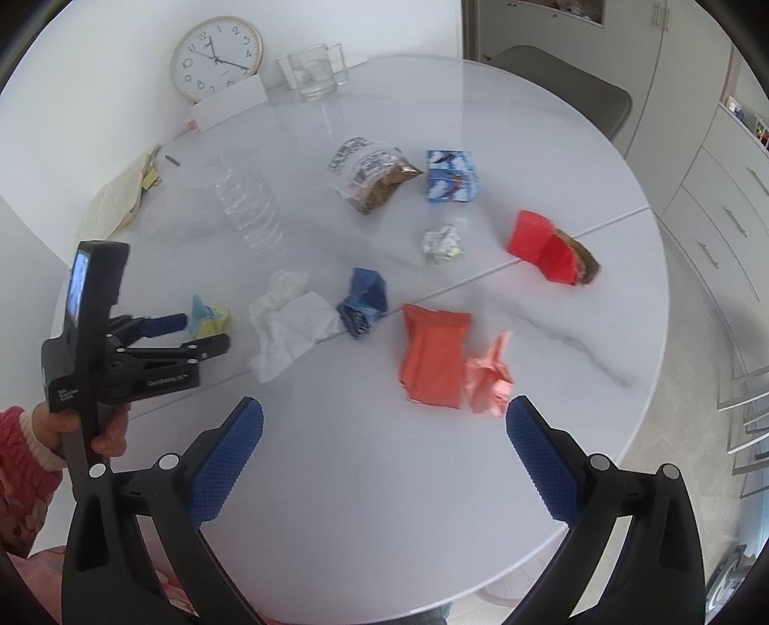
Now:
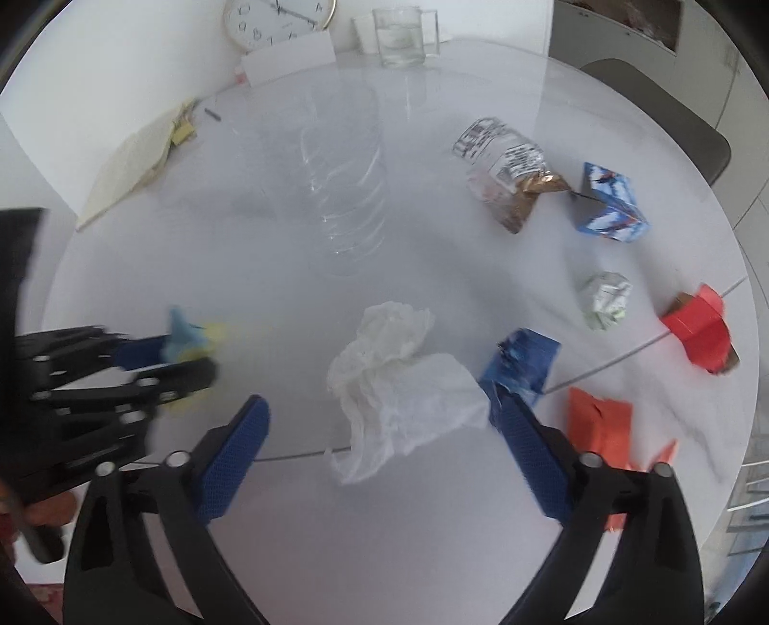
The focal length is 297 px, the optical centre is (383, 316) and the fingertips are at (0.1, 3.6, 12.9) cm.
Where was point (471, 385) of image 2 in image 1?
[325, 307]
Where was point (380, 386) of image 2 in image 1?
[274, 315]
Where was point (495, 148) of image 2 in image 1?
[352, 161]
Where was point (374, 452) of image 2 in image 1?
[274, 355]
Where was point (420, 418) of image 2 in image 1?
[296, 329]
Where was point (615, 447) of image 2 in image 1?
[442, 340]
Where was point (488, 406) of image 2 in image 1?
[337, 318]
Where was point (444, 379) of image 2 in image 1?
[309, 305]
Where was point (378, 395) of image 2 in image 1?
[272, 319]
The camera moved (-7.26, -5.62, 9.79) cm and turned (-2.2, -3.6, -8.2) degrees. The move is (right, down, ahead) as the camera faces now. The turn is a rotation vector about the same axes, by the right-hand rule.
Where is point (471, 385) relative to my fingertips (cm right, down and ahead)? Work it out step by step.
Same point in image 1: (325, 307)
Lens distortion: small
Without the rotation = (325, 307) rotated by (2.2, 3.6, 8.2) degrees = (347, 289)
Disparity in x = 347 - 471 = -124 px
Pixels from centre = 347 - 383 = -36 px
Depth = (focal length * move right - pixels from centre * move ahead) / disparity = (297 * (-7.26) - (-36) * 9.79) / (-124) = (-2156.22 - (-352.44)) / (-124) = -1803.78 / (-124) = 14.5 cm
Right of the camera: about 4.5 cm
Down from the camera: about 3.6 cm
Offset = (right, down, depth) - fingertips = (4.5, 3.6, 14.5) - (0.1, 3.6, 12.9) = (4.4, 0.0, 1.6) cm
Between the fingers? no
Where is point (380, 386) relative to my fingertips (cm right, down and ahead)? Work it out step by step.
Same point in image 1: (274, 315)
Lens distortion: small
Without the rotation = (274, 315) rotated by (2.2, 3.6, 8.2) degrees = (297, 290)
Disparity in y = 290 - 386 = -96 px
Pixels from centre = 290 - 316 = -26 px
Depth = (focal length * move down - pixels from centre * move ahead) / disparity = (297 * (-5.62) - (-26) * 9.79) / (-96) = (-1669.14 - (-254.54)) / (-96) = -1414.6 / (-96) = 14.7 cm
Right of the camera = (x - centre x) * depth / focal length = (380 - 383) * 14.7 / 297 = -0.1 cm
Down from the camera = (y - centre y) * depth / focal length = (386 - 316) * 14.7 / 297 = 3.5 cm
Offset = (right, down, depth) - fingertips = (-0.1, 3.5, 14.7) - (0.1, 3.6, 12.9) = (-0.2, -0.1, 1.8) cm
Between the fingers? no
